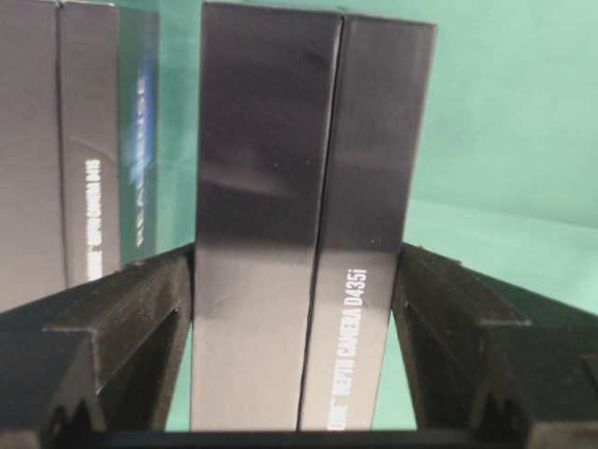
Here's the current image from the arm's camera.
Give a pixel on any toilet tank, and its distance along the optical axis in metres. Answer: I can't spot any toilet tank.
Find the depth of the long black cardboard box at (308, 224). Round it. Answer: About 0.14 m
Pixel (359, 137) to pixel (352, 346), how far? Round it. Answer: About 0.05 m
